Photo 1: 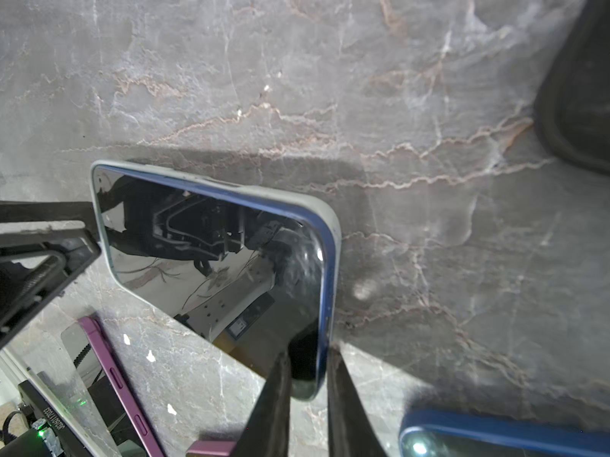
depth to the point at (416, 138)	76mm
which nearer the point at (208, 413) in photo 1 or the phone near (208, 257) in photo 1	The phone near (208, 257) in photo 1
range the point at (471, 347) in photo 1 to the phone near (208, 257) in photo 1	101mm
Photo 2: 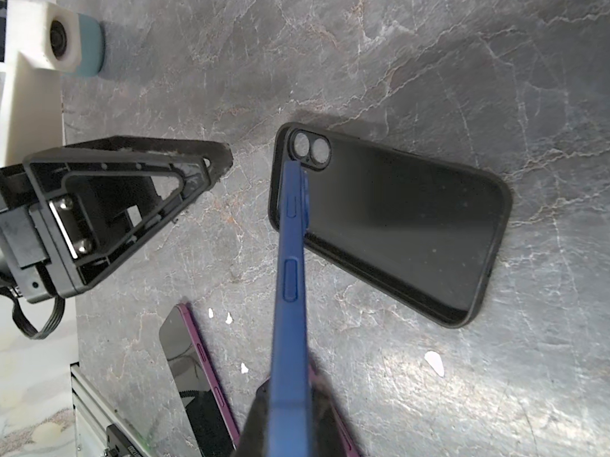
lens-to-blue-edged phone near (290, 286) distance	100mm
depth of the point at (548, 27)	157mm
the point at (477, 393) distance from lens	198mm
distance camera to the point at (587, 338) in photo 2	163mm
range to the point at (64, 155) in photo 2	174mm
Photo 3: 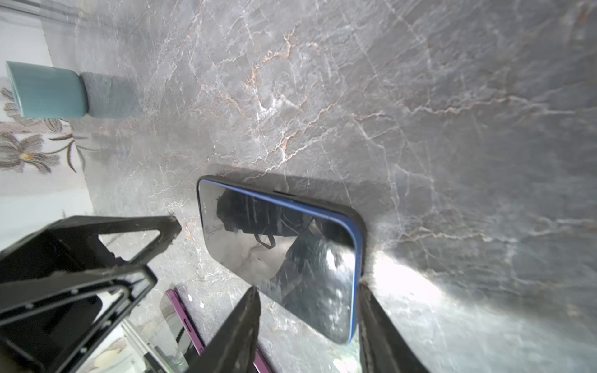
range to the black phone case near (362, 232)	110mm
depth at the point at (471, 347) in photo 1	84mm
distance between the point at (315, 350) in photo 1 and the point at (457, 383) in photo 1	49mm
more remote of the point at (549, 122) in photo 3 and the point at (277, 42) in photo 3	The point at (277, 42) in photo 3
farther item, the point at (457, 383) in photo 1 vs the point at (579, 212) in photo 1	The point at (457, 383) in photo 1
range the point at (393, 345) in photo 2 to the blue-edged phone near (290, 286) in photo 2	147mm
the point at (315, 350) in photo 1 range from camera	92mm
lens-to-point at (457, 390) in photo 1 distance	90mm
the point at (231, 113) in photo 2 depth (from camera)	310mm
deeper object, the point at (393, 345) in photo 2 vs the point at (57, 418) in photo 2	The point at (57, 418) in photo 2
